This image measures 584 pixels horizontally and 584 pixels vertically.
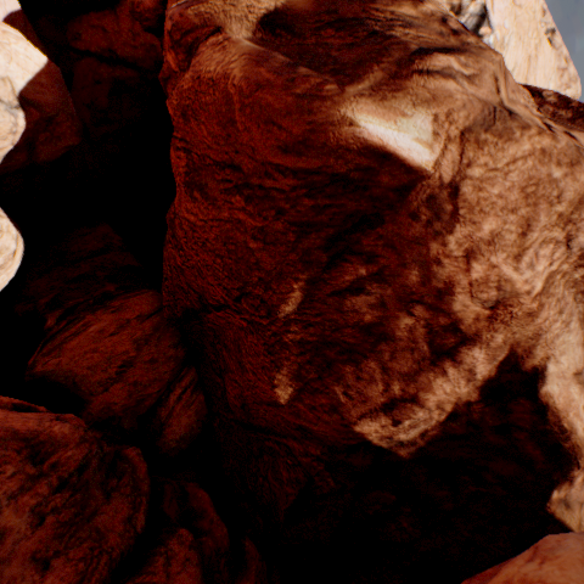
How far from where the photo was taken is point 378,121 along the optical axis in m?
7.21

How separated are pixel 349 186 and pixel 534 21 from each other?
42697mm

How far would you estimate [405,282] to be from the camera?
758cm

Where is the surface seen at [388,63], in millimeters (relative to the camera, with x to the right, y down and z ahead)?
(1818, -4336, 7935)

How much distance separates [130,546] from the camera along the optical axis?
634 cm

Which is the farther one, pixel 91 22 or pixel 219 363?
pixel 91 22

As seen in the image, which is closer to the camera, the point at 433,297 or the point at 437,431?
the point at 433,297

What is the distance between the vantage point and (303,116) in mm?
7262

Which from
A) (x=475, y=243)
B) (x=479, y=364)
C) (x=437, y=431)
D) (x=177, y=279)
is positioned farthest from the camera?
(x=177, y=279)

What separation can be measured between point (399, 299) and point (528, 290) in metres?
2.26

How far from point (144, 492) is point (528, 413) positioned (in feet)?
26.8

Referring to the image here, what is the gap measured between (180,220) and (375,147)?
5094mm

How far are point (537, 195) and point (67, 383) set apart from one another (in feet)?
45.2

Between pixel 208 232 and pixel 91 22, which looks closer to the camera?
pixel 208 232

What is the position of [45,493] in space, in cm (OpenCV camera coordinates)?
(-400, 327, 585)

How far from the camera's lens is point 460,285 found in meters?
7.36

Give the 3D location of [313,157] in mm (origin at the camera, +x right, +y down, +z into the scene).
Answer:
(375, -2528, 7662)

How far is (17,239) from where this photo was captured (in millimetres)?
10048

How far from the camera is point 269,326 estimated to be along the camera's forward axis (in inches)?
344

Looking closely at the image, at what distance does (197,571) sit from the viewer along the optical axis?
273 inches

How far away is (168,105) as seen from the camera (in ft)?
32.2

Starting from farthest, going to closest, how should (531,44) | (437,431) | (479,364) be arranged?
(531,44)
(437,431)
(479,364)

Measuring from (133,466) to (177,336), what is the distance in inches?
238
